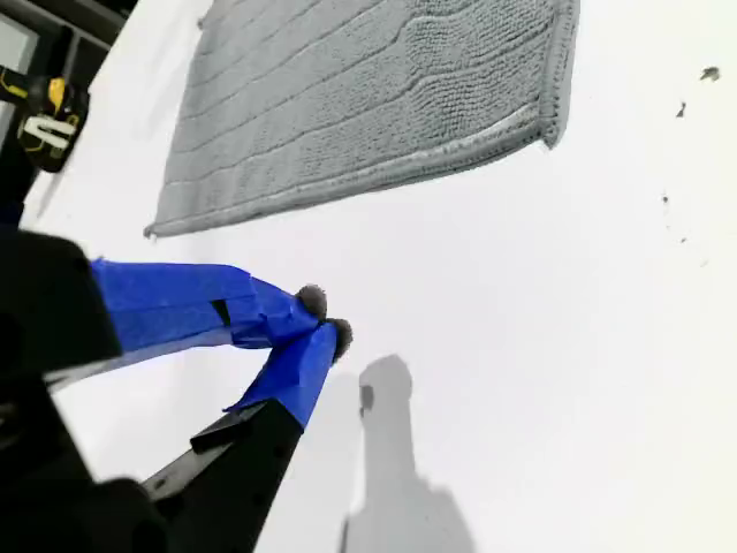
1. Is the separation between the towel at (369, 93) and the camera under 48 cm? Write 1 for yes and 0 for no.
1
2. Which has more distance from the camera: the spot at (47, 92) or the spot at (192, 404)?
spot at (47, 92)
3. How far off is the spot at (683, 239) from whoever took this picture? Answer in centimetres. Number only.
10.2
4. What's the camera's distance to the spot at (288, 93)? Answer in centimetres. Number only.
24.0
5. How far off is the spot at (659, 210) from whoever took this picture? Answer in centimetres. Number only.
10.6
